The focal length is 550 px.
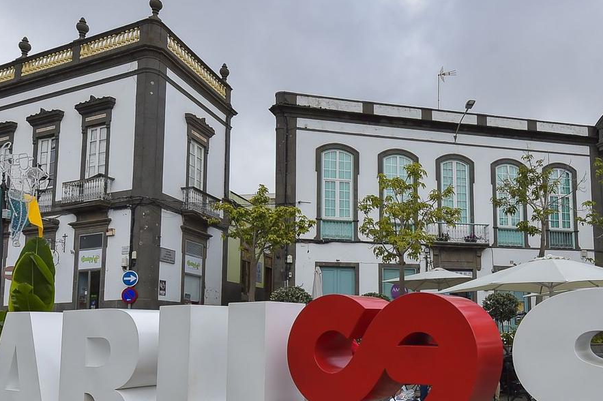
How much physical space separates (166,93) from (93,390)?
686 inches

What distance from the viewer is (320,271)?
2161 centimetres

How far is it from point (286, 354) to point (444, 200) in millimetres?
18695

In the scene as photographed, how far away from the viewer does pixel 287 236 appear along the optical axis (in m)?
19.2

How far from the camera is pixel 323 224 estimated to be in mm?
21995

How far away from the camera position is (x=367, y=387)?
4.15m

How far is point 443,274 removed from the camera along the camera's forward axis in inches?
474

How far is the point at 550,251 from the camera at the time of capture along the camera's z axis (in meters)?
21.4

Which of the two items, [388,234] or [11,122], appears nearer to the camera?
[388,234]

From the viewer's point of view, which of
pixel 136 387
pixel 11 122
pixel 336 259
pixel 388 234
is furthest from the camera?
pixel 11 122

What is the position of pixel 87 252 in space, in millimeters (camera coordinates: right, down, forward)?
(-7217, 2091, 22033)

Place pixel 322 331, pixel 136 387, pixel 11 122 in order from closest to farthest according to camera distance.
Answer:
pixel 322 331 < pixel 136 387 < pixel 11 122

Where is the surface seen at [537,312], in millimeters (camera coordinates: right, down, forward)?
(1598, 748, 3388)

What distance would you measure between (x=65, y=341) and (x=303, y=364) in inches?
122

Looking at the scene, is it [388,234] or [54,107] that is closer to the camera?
[388,234]

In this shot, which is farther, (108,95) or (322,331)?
(108,95)

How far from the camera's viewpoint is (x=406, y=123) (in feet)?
75.5

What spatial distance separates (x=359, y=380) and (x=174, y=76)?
20496 millimetres

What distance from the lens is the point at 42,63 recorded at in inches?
1008

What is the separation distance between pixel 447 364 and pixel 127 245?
1853cm

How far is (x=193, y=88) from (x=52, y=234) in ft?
25.1

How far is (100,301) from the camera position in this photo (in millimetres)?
21172

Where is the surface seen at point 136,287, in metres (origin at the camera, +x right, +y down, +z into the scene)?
(-5.27, 3.12, 20.32)
